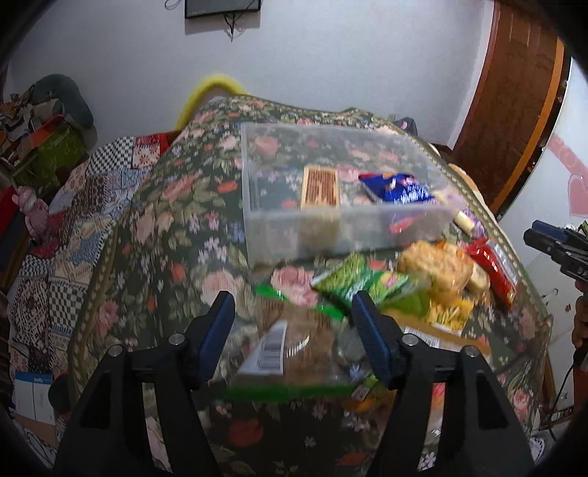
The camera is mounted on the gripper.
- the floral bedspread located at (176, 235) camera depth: 22.7 cm
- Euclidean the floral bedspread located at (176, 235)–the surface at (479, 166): 225.8 cm
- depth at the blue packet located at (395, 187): 25.5 cm
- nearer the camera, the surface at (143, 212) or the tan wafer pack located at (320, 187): The tan wafer pack located at (320, 187)
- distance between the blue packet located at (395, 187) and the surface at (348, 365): 20.8 cm
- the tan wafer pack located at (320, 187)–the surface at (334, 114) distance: 51.1 cm
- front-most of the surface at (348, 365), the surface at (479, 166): The surface at (348, 365)
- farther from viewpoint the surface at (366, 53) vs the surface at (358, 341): The surface at (366, 53)
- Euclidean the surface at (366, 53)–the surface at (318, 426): 168.2 cm
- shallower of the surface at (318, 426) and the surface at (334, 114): The surface at (318, 426)
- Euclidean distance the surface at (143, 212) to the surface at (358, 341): 32.4 cm
